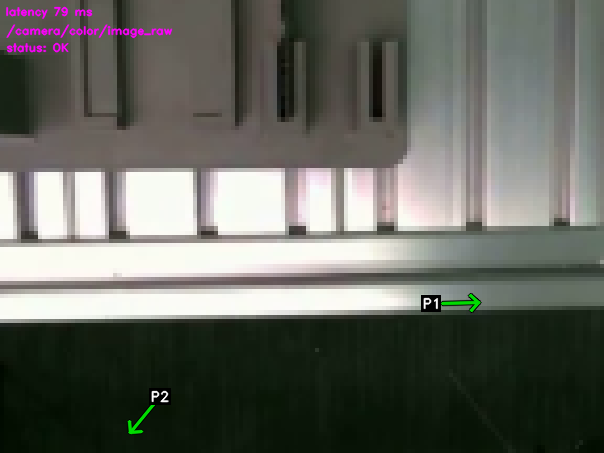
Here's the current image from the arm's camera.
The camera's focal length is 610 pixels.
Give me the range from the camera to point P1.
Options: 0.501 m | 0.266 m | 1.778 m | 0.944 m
0.266 m
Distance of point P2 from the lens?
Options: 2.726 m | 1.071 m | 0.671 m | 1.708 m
1.071 m
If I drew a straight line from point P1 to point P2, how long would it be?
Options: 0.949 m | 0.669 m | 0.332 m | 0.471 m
0.949 m
